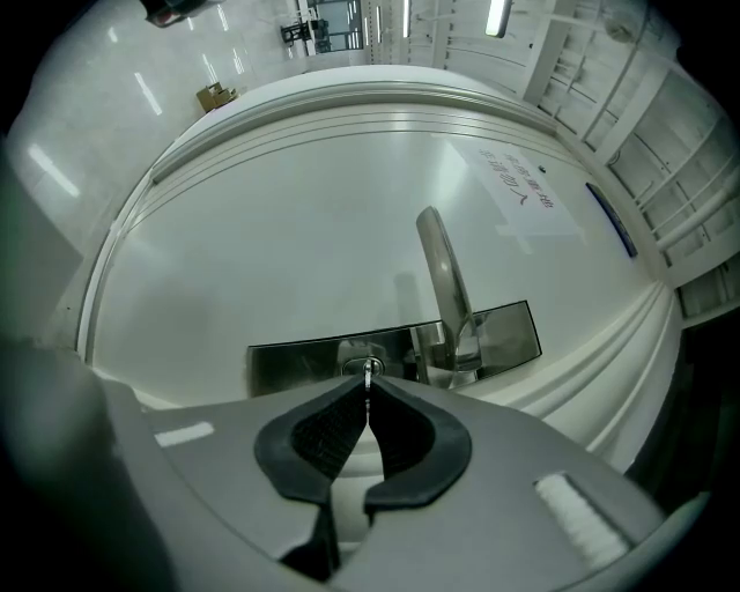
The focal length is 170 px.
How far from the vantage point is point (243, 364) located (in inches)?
6.08

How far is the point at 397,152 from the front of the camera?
282mm

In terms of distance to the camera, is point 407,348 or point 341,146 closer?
point 407,348

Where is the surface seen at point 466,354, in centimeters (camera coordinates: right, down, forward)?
(7.1, 4.7, 11.6)

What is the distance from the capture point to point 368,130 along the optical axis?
323 millimetres

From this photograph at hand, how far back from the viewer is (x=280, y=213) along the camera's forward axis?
23.1cm

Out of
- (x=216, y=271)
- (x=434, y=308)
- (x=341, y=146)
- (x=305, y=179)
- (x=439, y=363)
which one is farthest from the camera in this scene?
(x=341, y=146)

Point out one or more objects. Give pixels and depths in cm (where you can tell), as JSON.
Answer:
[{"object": "key", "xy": [368, 376]}, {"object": "lock plate", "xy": [289, 361], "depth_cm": 15.2}]

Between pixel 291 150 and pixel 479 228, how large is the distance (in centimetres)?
40.0

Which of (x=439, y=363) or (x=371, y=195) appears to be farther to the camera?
(x=371, y=195)

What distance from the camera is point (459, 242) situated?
0.673 ft

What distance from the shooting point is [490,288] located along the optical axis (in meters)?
0.182

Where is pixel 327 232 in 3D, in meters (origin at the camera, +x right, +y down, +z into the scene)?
(-0.055, -0.074, 0.214)

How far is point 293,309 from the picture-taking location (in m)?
0.178

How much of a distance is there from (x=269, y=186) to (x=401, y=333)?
0.322m

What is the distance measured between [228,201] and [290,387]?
1.120ft

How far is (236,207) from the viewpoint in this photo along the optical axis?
0.245 meters

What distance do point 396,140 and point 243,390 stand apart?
48.7 cm
